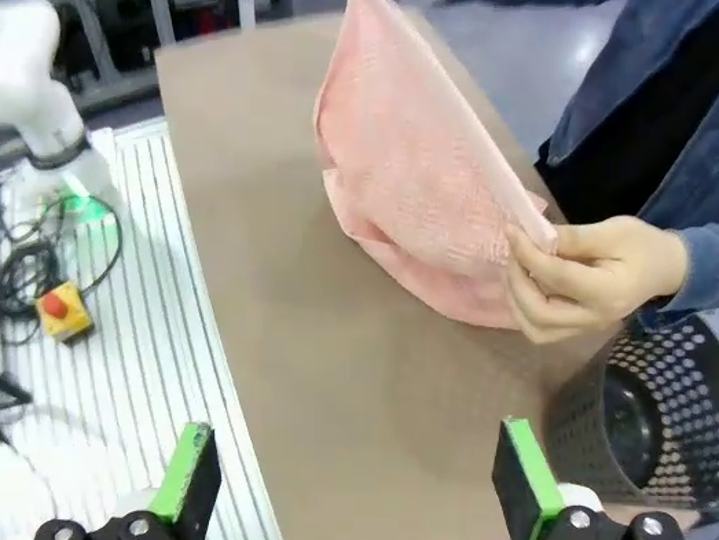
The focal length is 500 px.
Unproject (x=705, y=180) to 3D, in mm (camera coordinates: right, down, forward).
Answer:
(460, -125, 540)

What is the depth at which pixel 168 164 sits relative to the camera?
3.122ft

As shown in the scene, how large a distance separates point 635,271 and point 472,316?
1.250ft

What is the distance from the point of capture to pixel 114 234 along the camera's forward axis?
0.860m

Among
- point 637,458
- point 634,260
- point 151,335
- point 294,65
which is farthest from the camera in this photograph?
point 294,65

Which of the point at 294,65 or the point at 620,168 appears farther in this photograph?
the point at 294,65

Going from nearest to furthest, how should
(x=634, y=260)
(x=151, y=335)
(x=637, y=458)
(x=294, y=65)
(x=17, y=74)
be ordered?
(x=634, y=260) < (x=17, y=74) < (x=637, y=458) < (x=151, y=335) < (x=294, y=65)

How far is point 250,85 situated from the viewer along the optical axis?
0.880m

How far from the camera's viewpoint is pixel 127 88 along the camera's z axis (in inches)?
74.93

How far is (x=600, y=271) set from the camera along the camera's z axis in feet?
1.092

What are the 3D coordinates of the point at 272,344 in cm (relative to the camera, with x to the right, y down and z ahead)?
(-11.6, 9.9, 65.4)

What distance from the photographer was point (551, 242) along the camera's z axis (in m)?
0.337

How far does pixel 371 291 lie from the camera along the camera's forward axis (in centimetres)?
70.6

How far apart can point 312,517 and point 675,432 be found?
51.9 cm

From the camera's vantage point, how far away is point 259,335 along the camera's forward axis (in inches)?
25.88

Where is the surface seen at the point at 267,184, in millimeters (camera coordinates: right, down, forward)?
(-146, -137, 775)

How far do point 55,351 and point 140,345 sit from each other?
0.167m

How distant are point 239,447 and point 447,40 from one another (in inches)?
92.49

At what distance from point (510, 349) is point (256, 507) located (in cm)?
44.4

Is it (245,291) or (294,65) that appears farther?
(294,65)

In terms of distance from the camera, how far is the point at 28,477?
640 millimetres

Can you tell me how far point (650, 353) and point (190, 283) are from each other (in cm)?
74.6

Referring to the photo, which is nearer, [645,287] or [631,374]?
[645,287]
